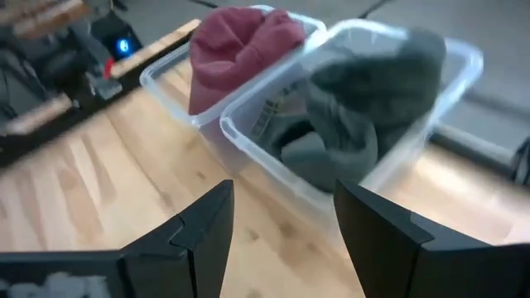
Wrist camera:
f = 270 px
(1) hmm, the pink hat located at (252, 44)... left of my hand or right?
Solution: left
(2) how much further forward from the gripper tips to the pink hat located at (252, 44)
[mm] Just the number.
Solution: 297
